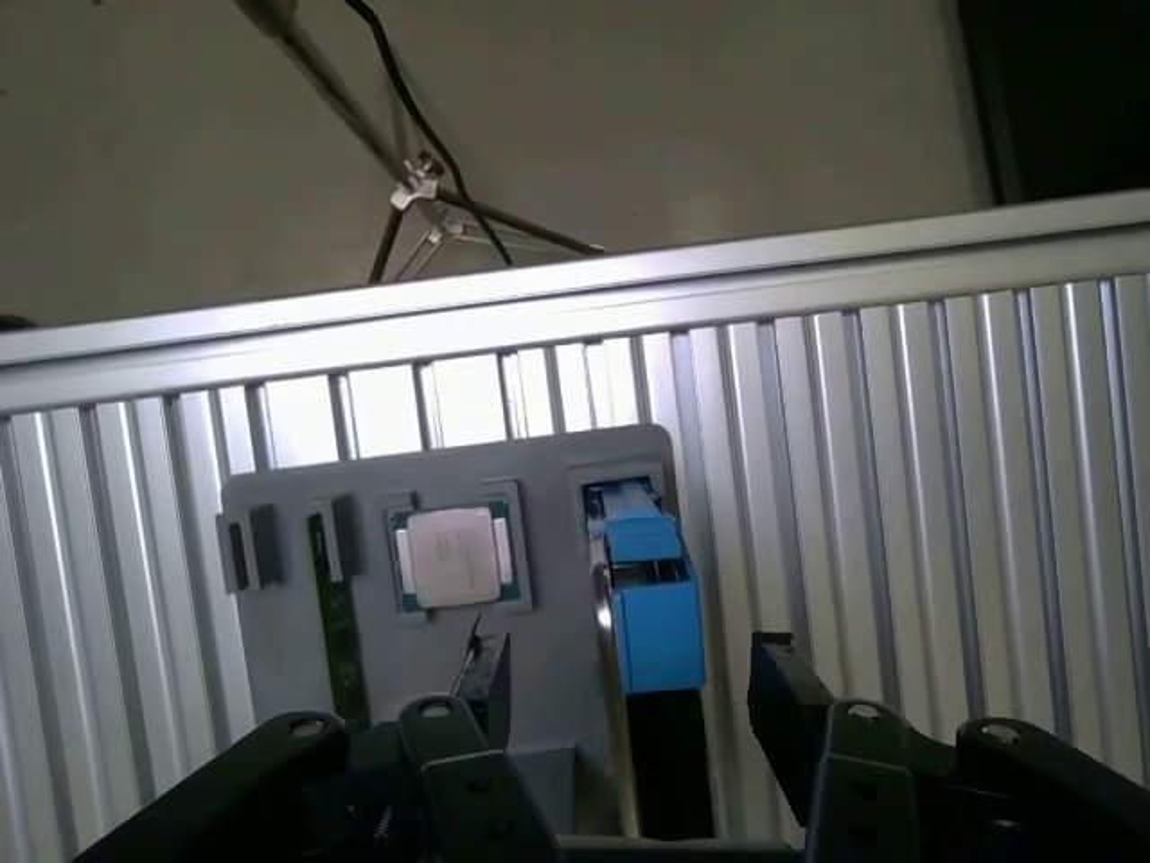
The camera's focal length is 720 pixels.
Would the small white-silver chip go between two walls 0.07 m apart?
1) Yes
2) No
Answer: 1) Yes
